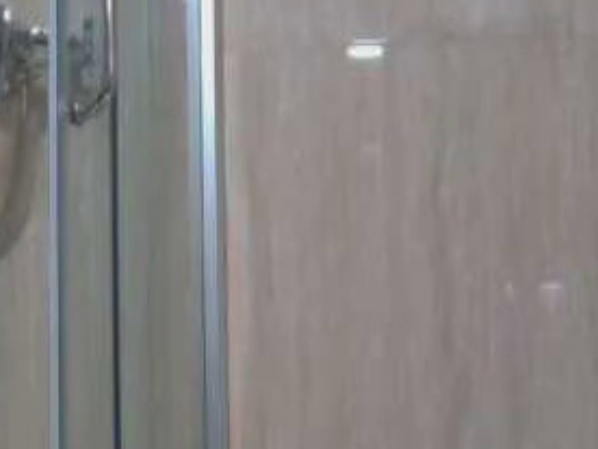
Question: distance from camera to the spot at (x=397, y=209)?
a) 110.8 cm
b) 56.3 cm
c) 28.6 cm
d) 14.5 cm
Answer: a

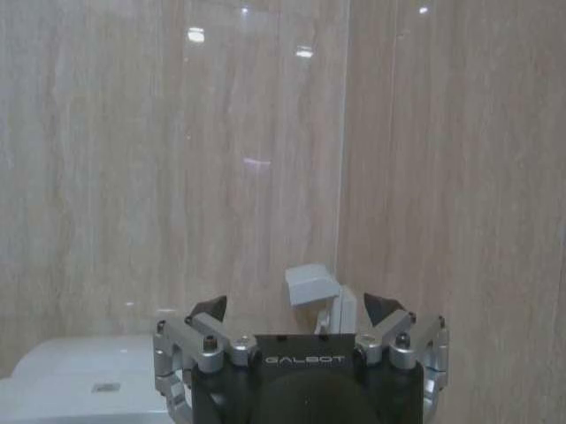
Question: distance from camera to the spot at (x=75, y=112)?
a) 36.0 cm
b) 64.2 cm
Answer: b

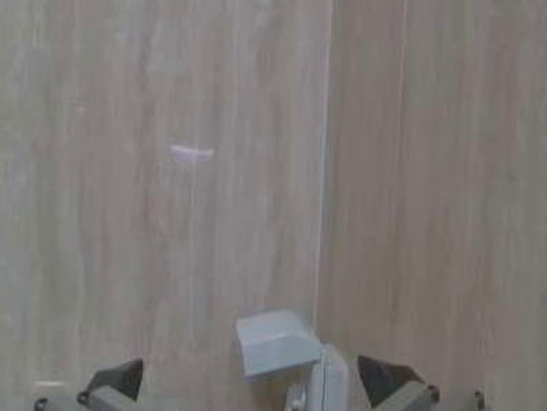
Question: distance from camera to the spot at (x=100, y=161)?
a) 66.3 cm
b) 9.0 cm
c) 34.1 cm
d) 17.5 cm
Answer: a

